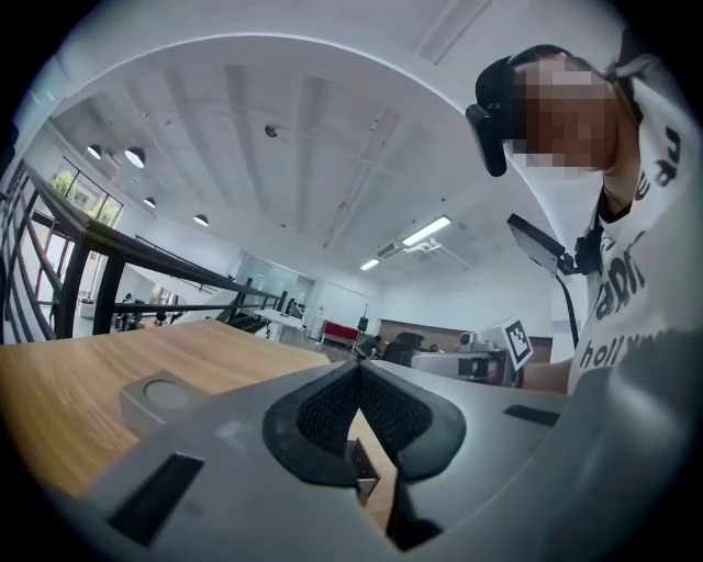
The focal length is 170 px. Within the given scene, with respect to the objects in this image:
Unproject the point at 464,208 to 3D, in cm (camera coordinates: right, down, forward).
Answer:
(188.7, -125.7, 244.3)

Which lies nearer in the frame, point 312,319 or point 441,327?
point 441,327

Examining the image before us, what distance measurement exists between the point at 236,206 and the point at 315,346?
5785mm

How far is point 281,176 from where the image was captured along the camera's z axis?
340.5cm

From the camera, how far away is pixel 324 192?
357.7 cm

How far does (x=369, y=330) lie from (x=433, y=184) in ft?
15.56

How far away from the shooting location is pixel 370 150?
2194 mm

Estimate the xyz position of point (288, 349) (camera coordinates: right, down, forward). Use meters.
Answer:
(-0.420, 0.438, 0.963)

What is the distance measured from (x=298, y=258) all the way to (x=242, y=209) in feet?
9.70

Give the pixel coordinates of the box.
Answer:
[163,396]

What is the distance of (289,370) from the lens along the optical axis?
0.65 metres

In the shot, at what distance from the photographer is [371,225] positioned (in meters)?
4.16

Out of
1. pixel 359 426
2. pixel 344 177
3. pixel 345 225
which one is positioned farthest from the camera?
pixel 345 225

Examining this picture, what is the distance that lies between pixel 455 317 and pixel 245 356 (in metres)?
3.79

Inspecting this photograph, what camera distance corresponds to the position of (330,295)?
5583 millimetres

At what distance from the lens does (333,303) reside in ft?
18.27

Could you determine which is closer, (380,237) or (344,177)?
(344,177)

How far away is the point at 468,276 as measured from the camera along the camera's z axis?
3.24 metres
